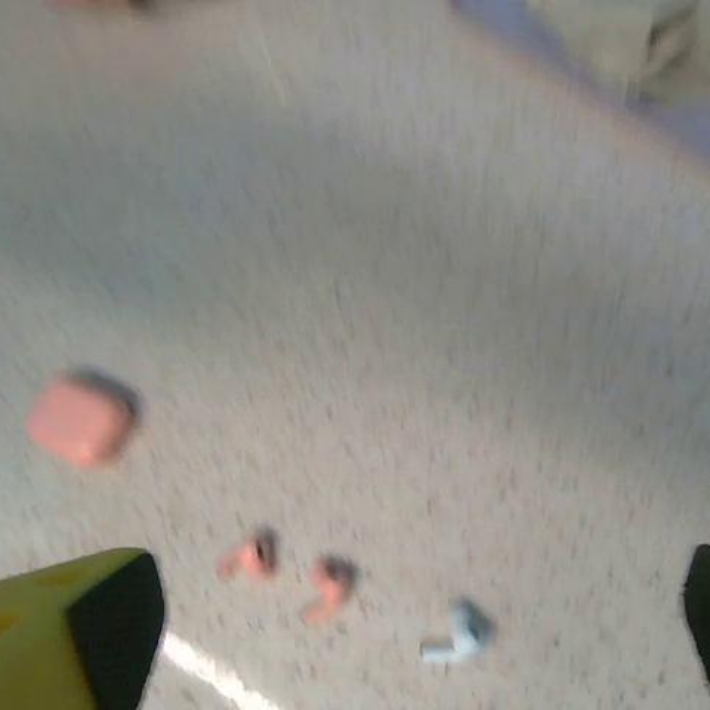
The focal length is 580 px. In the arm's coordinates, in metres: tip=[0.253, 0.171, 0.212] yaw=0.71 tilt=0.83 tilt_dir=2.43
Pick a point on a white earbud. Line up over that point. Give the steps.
White earbud: at (457, 632)
Spot straight below the gripper: (492, 578)
Error right in the picture ≈ -0.017 m
Error up in the picture ≈ -0.023 m
Picture right, in the arm's axes = (cos(yaw), sin(yaw)) = (cos(0.71), sin(0.71)) = (0.758, 0.652)
Picture up, in the arm's axes = (-sin(yaw), cos(yaw)) = (-0.652, 0.758)
Move = error right × picture right + error up × picture up = -0.017 × (0.758, 0.652) + (-0.023) × (-0.652, 0.758) = (0.002, -0.029) m
New position = tip + move = (0.253, 0.171) + (0.002, -0.029) = (0.255, 0.142) m
Distance to move = √(0.002² + (-0.029)²) = 0.029 m
Lined up before the move (within 0.02 m)? 0.029 ≥ 0.02, so no
